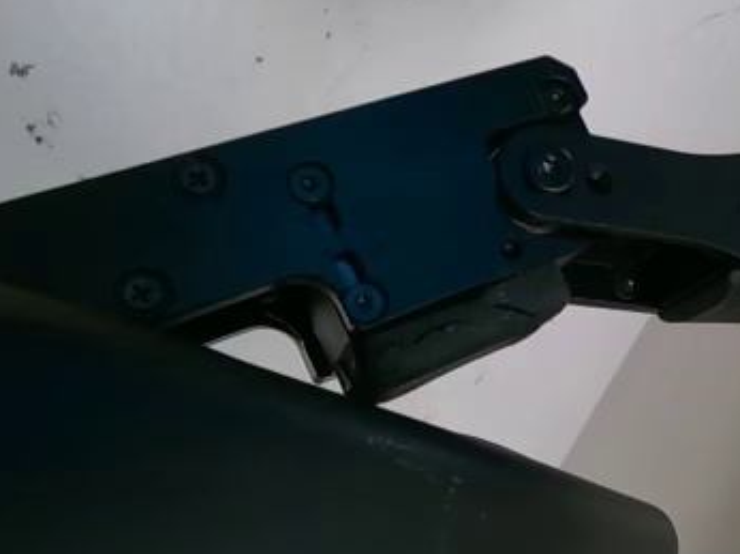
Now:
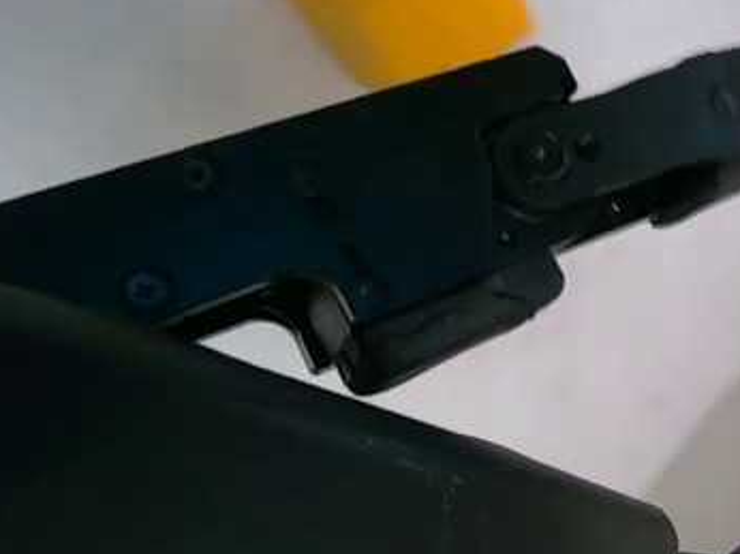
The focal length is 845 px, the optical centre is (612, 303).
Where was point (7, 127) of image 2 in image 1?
out of view
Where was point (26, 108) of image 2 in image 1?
out of view
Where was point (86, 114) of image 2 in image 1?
out of view
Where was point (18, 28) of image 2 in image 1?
out of view
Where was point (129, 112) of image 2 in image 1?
out of view
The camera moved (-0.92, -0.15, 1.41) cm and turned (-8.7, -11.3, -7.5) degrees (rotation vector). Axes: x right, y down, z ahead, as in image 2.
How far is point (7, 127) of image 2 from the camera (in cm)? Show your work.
In image 1: out of view, so can't triangulate
Depth ≈ 22.9 cm
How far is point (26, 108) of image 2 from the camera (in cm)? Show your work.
In image 1: out of view, so can't triangulate
Depth ≈ 23.1 cm
